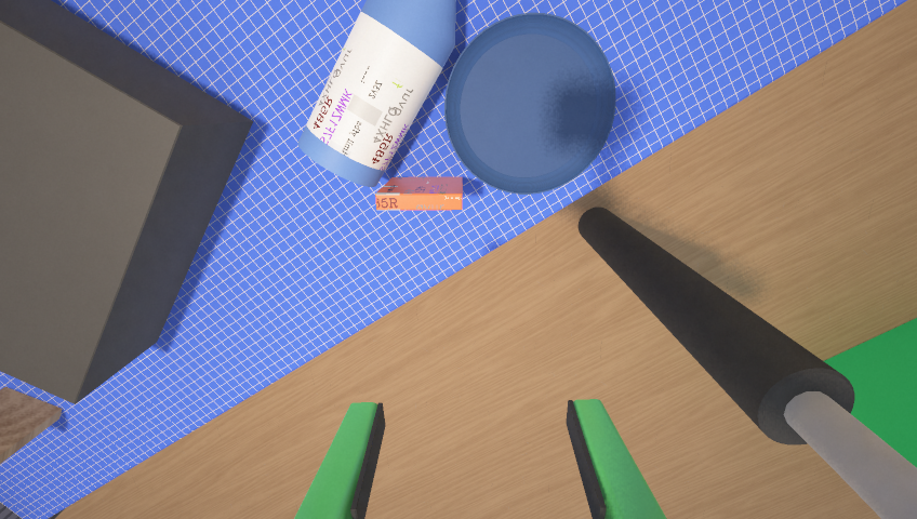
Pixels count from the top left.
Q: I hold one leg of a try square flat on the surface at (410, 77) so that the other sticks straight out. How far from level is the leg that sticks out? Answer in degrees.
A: 53 deg
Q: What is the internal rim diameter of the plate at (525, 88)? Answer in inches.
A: 5.1 inches
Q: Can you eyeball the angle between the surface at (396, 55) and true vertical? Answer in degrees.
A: 79 deg
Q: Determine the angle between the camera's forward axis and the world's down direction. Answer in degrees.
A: 20 deg
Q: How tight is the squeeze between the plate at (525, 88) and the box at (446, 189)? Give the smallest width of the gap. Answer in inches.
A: 0.3 inches
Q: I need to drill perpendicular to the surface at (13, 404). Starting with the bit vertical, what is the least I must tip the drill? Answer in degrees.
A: 90 deg
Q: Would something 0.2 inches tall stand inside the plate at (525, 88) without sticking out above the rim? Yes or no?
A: yes
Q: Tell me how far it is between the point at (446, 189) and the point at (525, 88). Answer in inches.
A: 4.3 inches
